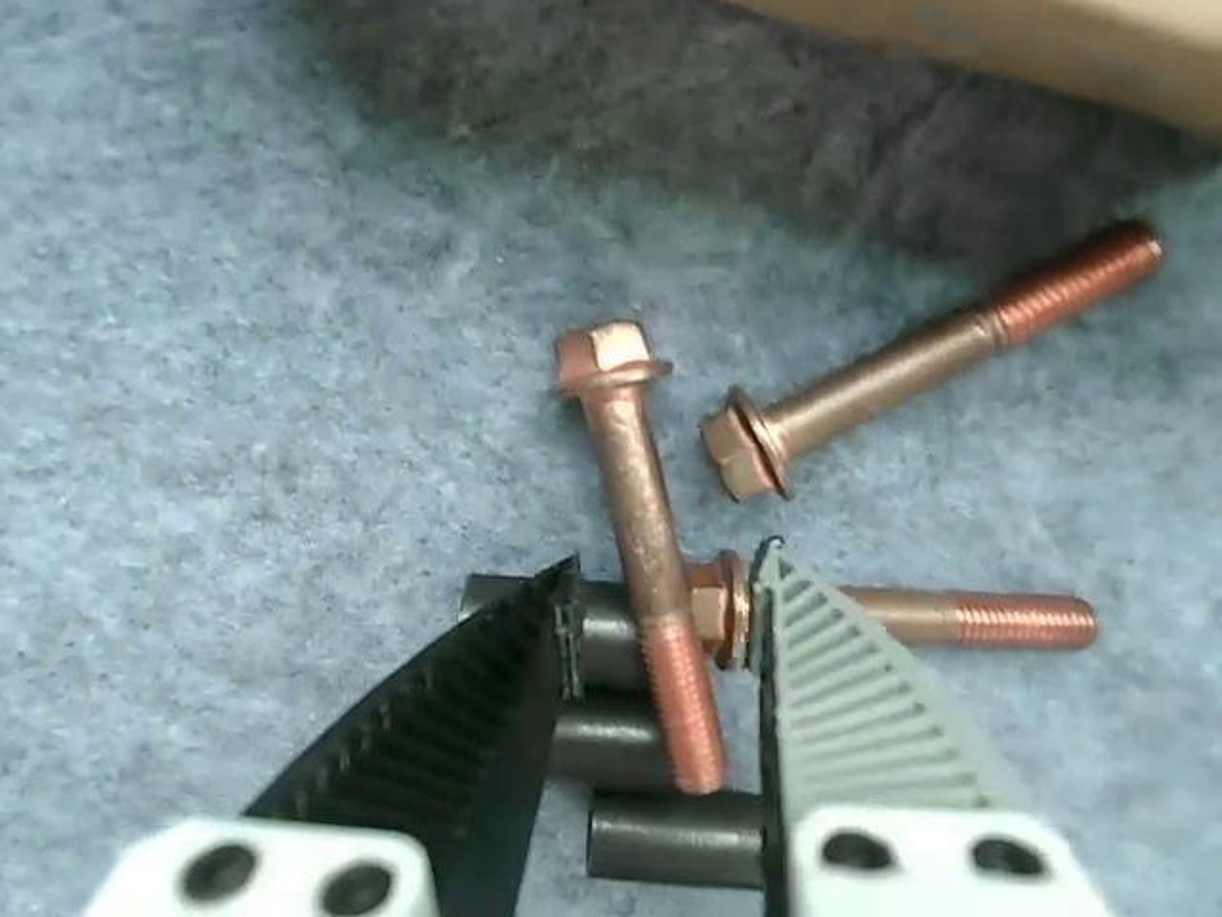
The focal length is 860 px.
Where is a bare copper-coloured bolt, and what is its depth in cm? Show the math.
Pixel: (604, 363)
Edge pixels: (606, 324), (667, 746)
Size in the image = sqrt((667 - 606)**2 + (746 - 324)**2) = 426 px
True size ~ 6.8 cm
Distance from the camera = focal length * true size / size in the image = 860 * 6.8 / 426 = 13.7 cm
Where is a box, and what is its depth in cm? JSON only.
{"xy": [1142, 56], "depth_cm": 9.2}
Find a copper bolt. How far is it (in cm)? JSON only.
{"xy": [969, 619], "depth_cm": 15.0}
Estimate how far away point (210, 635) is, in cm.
16.0
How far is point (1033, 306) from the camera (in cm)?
13.2
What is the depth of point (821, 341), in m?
0.141
